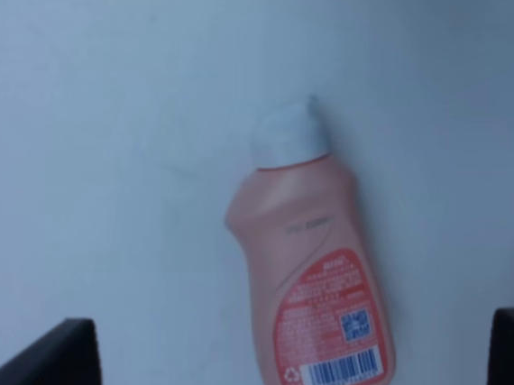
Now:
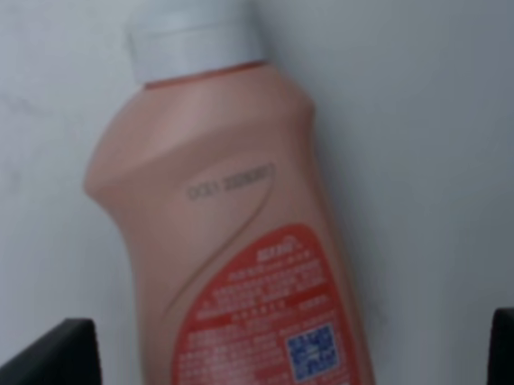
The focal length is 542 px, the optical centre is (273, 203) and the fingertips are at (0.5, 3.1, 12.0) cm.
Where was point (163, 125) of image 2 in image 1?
[270, 192]
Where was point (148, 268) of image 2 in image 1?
[260, 272]
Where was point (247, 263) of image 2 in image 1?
[317, 270]
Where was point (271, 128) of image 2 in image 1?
[332, 193]
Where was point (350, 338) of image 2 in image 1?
[378, 318]
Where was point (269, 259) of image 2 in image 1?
[330, 268]
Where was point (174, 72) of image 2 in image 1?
[277, 164]
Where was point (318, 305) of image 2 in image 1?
[358, 296]
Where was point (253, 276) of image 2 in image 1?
[321, 278]
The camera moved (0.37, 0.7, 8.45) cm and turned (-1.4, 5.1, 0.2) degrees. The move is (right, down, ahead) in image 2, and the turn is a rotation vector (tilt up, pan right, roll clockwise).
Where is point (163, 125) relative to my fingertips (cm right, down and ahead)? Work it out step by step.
Match in image 1: (270, 192)
Lens distortion: small
With the camera's turn undone = (270, 192) rotated by (1.4, -5.1, -0.2) degrees = (222, 179)
Disparity in x = 222 - 163 = 59 px
Pixels from centre = 222 - 273 = -51 px
Depth = (focal length × move right - pixels from centre × move ahead) / disparity = (542 × 0.37 - (-51) × 8.45) / 59 = (200.54 - (-430.95)) / 59 = 631.49 / 59 = 10.7 cm
Right of the camera = (x - centre x) × depth / focal length = (163 - 273) × 10.7 / 542 = -2.2 cm
Down from the camera = (y - centre y) × depth / focal length = (125 - 203) × 10.7 / 542 = -1.5 cm
Offset = (right, down, depth) - fingertips = (-2.2, -1.5, 10.7) - (0.5, 3.1, 12.0) = (-2.7, -4.6, -1.3) cm
Between the fingers? no
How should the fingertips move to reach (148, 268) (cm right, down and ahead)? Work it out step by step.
Match in image 1: (260, 272)
Lens distortion: small
With the camera's turn undone = (260, 272) rotated by (1.4, -5.1, -0.2) degrees = (212, 259)
Disparity in x = 212 - 148 = 64 px
Pixels from centre = 212 - 273 = -61 px
Depth = (focal length × move right - pixels from centre × move ahead) / disparity = (542 × 0.37 - (-61) × 8.45) / 64 = (200.54 - (-515.45)) / 64 = 715.99 / 64 = 11.2 cm
Right of the camera = (x - centre x) × depth / focal length = (148 - 273) × 11.2 / 542 = -2.6 cm
Down from the camera = (y - centre y) × depth / focal length = (268 - 203) × 11.2 / 542 = 1.3 cm
Offset = (right, down, depth) - fingertips = (-2.6, 1.3, 11.2) - (0.5, 3.1, 12.0) = (-3.1, -1.8, -0.8) cm
Between the fingers? no
